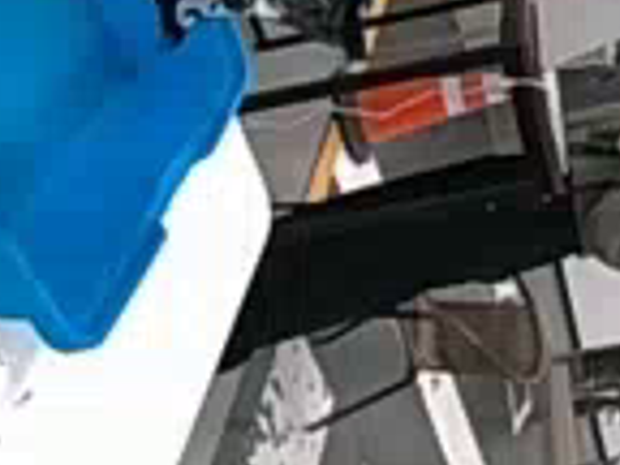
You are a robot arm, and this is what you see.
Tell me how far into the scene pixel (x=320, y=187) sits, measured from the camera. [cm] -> 344.8 cm
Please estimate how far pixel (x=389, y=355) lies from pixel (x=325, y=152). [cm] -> 91.6 cm
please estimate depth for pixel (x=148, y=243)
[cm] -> 53.4 cm
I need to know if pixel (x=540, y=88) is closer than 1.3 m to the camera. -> no
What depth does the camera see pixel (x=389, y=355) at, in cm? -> 391.3 cm
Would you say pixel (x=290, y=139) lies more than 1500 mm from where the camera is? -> yes
